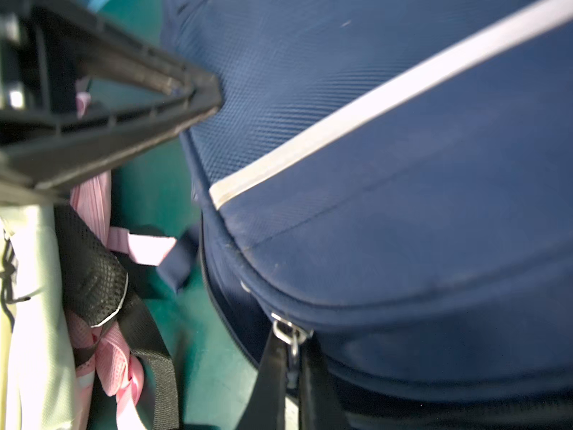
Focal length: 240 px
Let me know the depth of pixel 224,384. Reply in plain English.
Pixel 224,384 is at a depth of 195 mm.

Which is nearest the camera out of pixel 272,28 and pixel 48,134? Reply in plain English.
Of pixel 272,28 and pixel 48,134, the camera is closer to pixel 48,134.

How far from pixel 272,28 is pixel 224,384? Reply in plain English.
Measured in 3D, the distance from pixel 224,384 to pixel 272,28 is 226 mm.

